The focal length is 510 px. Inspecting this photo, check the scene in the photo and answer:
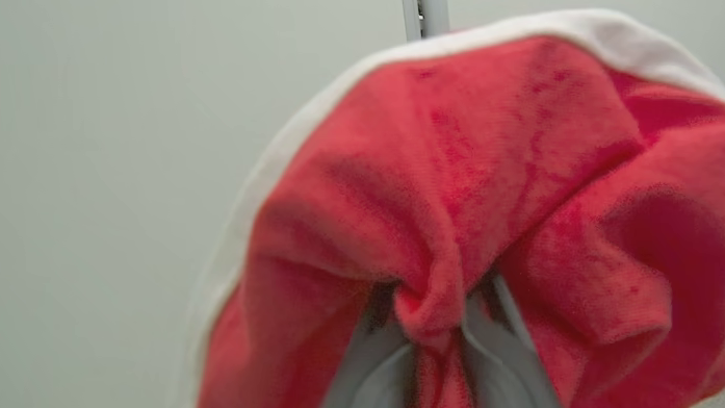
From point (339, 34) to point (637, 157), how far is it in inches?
25.69

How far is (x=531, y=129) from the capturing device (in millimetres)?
83

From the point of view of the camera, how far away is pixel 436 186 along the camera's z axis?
0.264ft

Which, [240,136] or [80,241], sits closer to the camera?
[80,241]

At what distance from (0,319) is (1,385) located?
0.072 metres

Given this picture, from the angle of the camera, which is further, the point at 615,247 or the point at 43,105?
the point at 43,105

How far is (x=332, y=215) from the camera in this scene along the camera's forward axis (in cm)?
8.2

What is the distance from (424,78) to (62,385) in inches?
25.42

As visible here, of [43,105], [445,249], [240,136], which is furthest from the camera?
[240,136]

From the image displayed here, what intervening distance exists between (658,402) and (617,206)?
53 millimetres

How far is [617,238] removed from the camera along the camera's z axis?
82 mm

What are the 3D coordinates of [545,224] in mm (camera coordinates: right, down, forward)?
(32, 3, 84)

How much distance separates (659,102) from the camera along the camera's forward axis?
9.0cm

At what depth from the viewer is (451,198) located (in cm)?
8.0

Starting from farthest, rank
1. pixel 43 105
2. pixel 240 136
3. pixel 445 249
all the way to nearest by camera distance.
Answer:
pixel 240 136, pixel 43 105, pixel 445 249

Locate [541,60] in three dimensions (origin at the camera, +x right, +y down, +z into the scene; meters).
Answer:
(0.030, -0.025, 0.083)

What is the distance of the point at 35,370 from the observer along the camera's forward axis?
58.2 cm

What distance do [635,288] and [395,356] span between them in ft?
0.136

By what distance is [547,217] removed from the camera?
8.5cm

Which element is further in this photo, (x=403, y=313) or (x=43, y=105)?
(x=43, y=105)

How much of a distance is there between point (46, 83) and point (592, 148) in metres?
0.598

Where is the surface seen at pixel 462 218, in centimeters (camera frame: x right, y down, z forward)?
(1.6, 0.2, 7.9)

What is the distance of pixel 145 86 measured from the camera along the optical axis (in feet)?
1.963
